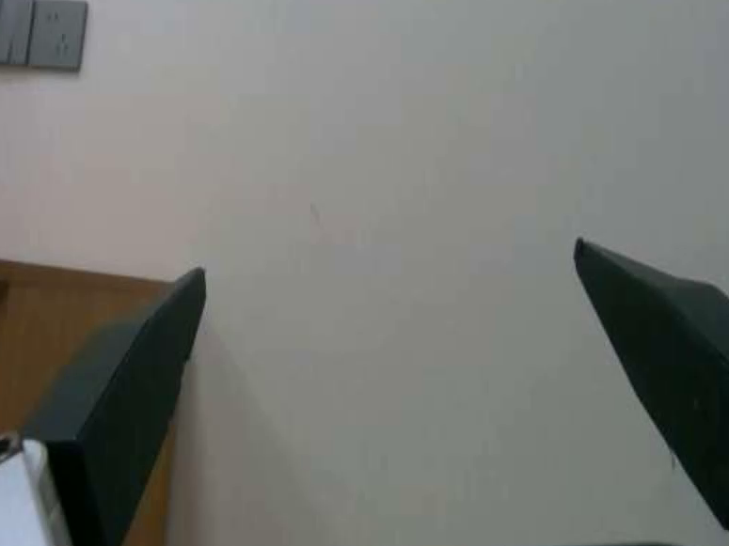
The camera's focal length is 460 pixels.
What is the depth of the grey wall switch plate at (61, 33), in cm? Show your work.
True span ≈ 9.0 cm
Opposite edges: (32, 31), (83, 36)
Apparent span = √((83 - 32)² + (36 - 31)²) = 51 px
Depth = focal length × true span / apparent span = 460 × 9.0 / 51 = 81.2 cm
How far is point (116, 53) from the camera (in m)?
0.76
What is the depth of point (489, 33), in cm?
71.8
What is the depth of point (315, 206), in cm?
71.6
